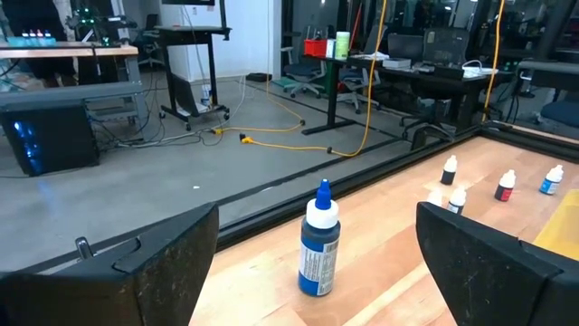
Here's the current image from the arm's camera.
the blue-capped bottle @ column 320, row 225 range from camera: 24.4cm
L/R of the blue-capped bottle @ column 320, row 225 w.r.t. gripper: Right
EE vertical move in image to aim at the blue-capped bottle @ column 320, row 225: Down
